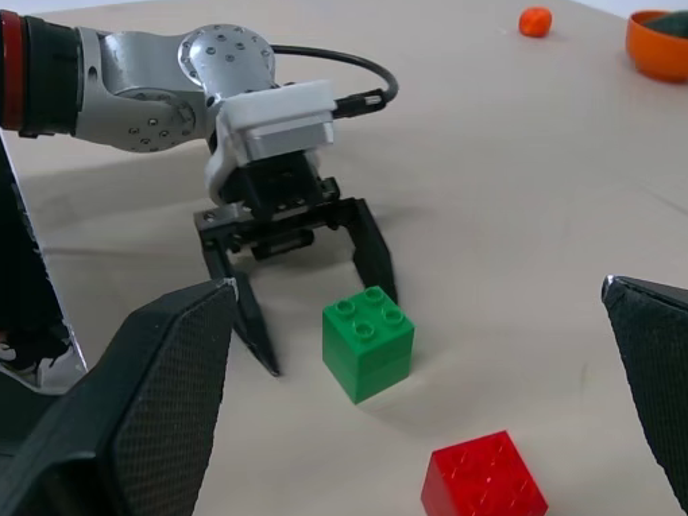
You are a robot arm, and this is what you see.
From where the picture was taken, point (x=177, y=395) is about 74 mm away.
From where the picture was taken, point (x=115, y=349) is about 71 mm away.
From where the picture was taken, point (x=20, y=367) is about 1055 mm away.
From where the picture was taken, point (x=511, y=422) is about 231 mm away.
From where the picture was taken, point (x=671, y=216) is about 354 mm away.
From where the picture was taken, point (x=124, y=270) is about 306 mm away.
